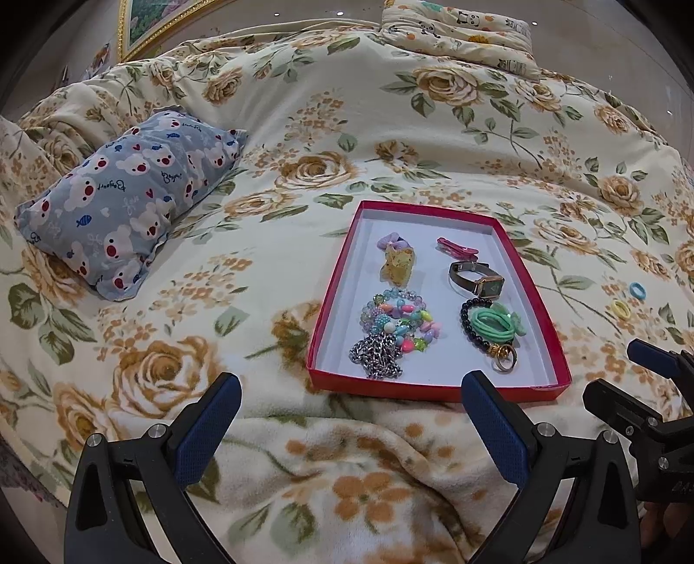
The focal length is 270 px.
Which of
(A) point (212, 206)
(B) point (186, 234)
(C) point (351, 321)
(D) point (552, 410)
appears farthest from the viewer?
(A) point (212, 206)

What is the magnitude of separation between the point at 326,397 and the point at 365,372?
0.038 metres

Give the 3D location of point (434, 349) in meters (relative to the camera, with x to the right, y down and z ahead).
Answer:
(0.072, 0.045, 0.222)

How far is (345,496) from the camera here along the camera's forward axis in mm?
140

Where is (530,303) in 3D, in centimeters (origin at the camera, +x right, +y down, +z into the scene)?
(19.4, 0.7, 24.3)

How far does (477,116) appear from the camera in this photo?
484 mm

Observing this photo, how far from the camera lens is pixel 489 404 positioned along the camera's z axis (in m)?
0.082

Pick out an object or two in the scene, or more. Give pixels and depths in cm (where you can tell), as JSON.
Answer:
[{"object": "pink clip", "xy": [456, 249], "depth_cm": 32.0}, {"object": "red tray", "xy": [329, 295], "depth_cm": 23.7}, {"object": "yellow clip", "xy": [397, 262], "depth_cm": 27.5}, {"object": "small blue bear-print pillow", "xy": [129, 200]}, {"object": "yellow hair ring", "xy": [621, 309]}, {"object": "gold ring", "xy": [504, 357]}]

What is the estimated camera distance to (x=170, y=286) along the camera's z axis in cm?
33.7

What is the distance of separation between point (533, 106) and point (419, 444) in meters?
0.779

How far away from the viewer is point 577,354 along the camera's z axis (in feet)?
0.629

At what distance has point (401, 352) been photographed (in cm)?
21.7

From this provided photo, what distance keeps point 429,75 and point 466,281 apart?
0.550m

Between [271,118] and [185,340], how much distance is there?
0.594 meters

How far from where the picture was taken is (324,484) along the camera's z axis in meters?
0.148

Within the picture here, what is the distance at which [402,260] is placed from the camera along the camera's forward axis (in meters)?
0.278

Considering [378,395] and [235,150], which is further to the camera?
[235,150]

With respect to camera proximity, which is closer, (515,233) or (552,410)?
(552,410)
